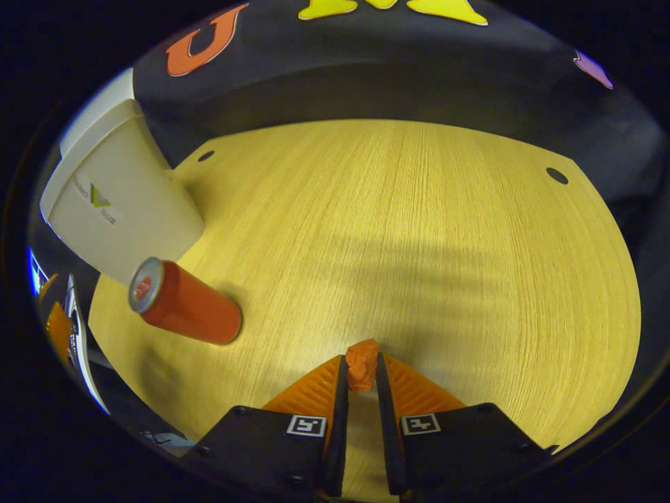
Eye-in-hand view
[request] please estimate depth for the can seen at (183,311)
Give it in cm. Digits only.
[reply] 12.9
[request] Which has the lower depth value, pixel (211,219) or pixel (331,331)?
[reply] pixel (331,331)
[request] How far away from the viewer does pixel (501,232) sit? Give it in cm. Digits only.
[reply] 21.4
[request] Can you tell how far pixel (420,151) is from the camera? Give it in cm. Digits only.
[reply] 32.5
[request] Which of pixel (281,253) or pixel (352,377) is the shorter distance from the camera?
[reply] pixel (352,377)
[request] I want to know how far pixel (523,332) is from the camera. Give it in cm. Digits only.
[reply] 14.7
